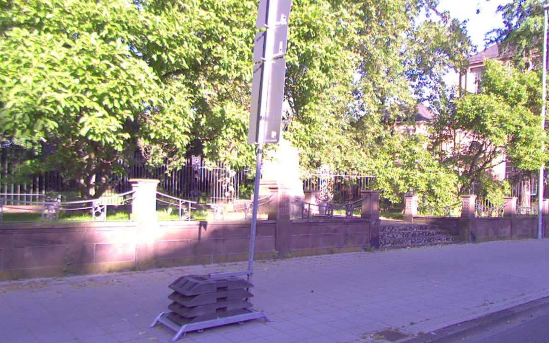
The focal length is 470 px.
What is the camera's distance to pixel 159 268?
312 inches

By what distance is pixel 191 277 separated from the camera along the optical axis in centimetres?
727

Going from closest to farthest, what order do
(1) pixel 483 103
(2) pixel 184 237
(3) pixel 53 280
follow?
(3) pixel 53 280, (2) pixel 184 237, (1) pixel 483 103

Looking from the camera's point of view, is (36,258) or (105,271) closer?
(36,258)

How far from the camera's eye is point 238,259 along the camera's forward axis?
914 cm

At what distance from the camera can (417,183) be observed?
61.4 feet

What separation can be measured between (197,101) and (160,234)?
4.07 m

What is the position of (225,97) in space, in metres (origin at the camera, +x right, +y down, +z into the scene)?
(-0.91, -1.33, 8.91)

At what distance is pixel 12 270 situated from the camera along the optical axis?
679 cm

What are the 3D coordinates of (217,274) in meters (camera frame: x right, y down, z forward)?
(-0.92, 1.60, 7.45)

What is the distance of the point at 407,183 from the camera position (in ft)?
62.5

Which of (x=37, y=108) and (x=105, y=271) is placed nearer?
(x=37, y=108)

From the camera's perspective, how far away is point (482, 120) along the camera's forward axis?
57.4ft

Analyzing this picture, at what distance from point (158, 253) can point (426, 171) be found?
13.6 m

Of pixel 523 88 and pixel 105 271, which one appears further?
pixel 523 88

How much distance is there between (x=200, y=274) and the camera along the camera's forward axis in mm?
7546

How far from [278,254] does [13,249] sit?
4822mm

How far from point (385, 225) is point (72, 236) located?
898 centimetres

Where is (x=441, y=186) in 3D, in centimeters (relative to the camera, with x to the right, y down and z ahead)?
(652, 56, 1794)

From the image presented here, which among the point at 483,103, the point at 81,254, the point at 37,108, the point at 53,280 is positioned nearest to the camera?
the point at 37,108

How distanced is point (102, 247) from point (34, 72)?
9.50 ft

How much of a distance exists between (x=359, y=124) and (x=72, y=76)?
34.9 metres

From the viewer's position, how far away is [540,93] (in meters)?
17.9
